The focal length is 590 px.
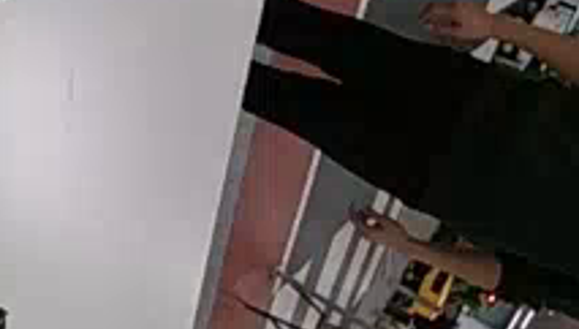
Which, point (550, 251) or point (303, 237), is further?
point (303, 237)

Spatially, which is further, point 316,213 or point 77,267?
point 316,213

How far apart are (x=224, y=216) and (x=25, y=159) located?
243.1 cm

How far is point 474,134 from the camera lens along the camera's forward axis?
117.0cm

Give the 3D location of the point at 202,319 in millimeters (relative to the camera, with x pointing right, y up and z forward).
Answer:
(-466, -822, 3112)

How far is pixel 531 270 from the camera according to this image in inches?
49.58

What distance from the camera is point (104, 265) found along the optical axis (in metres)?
0.47

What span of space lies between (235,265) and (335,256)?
1919 mm

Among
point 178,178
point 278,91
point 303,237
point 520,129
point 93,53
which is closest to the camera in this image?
point 93,53

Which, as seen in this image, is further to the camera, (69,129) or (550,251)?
(550,251)

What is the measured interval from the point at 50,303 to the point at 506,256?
1080 millimetres

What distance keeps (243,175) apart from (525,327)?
21.113 ft

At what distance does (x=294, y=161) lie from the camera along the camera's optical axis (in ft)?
10.57

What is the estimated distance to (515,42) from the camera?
43.60 inches

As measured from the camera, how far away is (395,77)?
1248mm

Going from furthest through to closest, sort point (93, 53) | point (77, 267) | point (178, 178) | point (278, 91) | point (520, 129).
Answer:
point (278, 91) > point (520, 129) > point (178, 178) > point (77, 267) > point (93, 53)

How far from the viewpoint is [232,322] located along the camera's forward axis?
3.50 meters

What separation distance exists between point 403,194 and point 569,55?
0.42 meters

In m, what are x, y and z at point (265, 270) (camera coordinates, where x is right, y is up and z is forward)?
(-0.156, -0.645, 3.601)

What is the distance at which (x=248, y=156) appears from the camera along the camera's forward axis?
8.862 feet

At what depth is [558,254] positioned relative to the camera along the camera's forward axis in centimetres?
114.4

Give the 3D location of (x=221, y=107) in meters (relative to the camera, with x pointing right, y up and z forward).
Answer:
(-0.061, 0.051, 0.519)

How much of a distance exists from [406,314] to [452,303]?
2.250 feet
